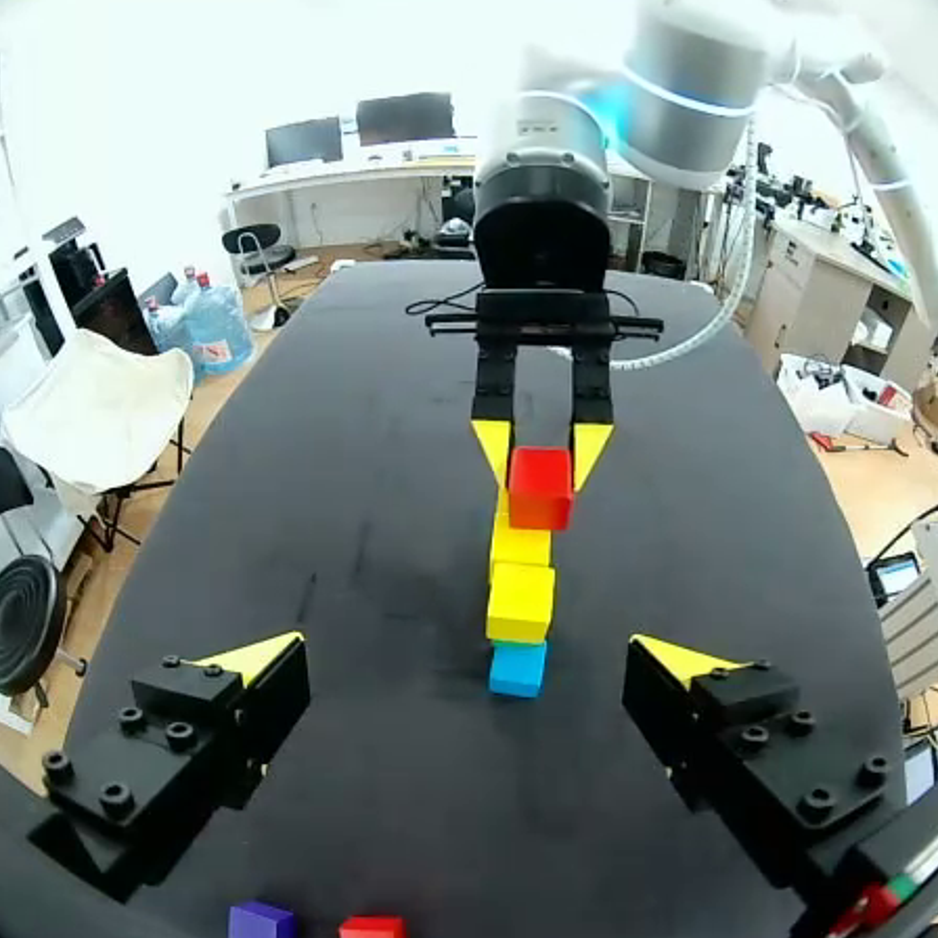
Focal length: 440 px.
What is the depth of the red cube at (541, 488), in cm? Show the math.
Actual span ≈ 4.0 cm
Endpoints: (541, 449), (541, 528)
Span in pixels = 528 - 449 = 79 px
Distance from the camera = focal length × actual span / span in pixels = 440 × 4.0 / 79 = 22.3 cm
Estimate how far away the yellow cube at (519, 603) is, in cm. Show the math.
Actual span ≈ 3.1 cm
Endpoints: (488, 601), (552, 606)
Span in pixels = √((552 - 488)² + (606 - 601)²) = 64 px
Distance from the camera = focal length × actual span / span in pixels = 440 × 3.1 / 64 = 21.3 cm
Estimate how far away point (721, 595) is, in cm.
29.2
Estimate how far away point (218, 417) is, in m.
0.442
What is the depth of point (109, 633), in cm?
26.7
